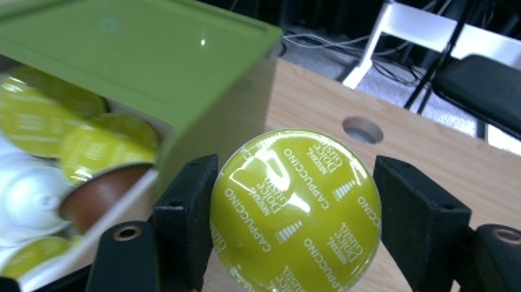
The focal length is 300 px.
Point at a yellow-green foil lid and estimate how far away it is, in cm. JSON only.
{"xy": [297, 212], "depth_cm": 7.6}
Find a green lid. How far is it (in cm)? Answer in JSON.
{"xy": [157, 53], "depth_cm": 15.9}
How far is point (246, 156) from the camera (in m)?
0.081
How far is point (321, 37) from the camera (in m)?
2.015
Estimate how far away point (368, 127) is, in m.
0.376
